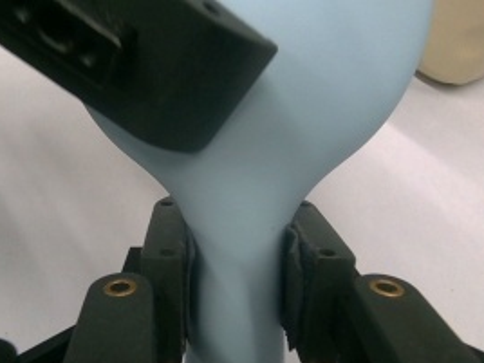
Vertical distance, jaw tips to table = 6.3 cm
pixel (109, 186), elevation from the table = 0.0 cm
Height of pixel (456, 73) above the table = 1.5 cm
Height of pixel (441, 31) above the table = 3.5 cm
